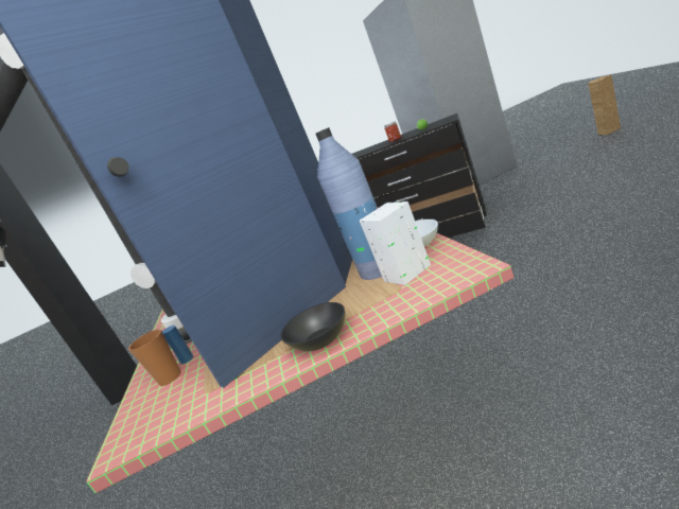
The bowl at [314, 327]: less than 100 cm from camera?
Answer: Yes
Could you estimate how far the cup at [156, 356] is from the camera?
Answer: ~79.9 cm
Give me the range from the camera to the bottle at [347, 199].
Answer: ~82.1 cm
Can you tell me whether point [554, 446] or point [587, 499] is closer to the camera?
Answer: Point [587, 499]
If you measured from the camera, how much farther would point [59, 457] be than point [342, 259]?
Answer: ~112.9 cm
